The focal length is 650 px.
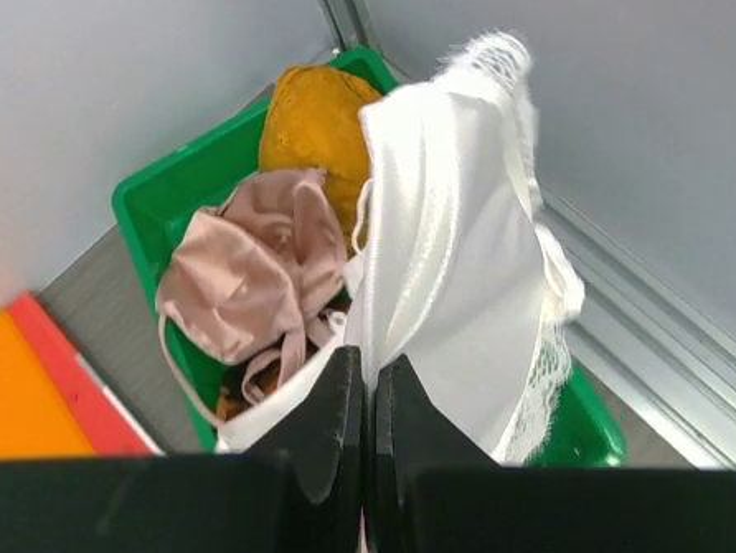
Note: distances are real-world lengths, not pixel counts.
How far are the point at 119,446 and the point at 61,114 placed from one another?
0.256 meters

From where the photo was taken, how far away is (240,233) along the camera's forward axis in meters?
0.511

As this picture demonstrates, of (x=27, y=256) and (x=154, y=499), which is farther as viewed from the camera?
(x=27, y=256)

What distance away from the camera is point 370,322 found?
147 mm

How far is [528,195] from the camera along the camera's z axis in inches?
7.37

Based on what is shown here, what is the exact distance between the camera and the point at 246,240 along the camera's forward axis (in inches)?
19.90

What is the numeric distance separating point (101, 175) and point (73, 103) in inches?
3.06

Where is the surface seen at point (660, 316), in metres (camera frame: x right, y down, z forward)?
(0.224, 0.030, 0.487)

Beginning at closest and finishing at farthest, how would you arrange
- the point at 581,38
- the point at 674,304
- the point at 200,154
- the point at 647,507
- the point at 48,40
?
the point at 647,507 → the point at 581,38 → the point at 48,40 → the point at 674,304 → the point at 200,154

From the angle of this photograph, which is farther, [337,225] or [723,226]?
[337,225]

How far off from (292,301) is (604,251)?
0.251m

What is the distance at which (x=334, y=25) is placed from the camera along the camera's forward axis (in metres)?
0.597

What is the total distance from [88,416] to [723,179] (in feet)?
1.589

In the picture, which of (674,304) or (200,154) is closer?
(674,304)

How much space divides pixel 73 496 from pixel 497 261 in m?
0.157

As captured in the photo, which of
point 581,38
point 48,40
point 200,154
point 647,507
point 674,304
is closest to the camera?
point 647,507

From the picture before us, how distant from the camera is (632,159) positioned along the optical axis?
0.410 metres

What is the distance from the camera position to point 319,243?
0.481m

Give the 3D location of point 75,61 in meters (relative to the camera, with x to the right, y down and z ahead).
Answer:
(-0.208, -0.152, 0.464)

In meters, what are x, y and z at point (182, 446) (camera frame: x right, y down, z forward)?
(-0.146, 0.135, 0.511)

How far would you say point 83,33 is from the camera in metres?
0.454

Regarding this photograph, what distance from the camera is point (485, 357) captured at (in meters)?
0.182

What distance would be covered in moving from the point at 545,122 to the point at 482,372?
13.01 inches
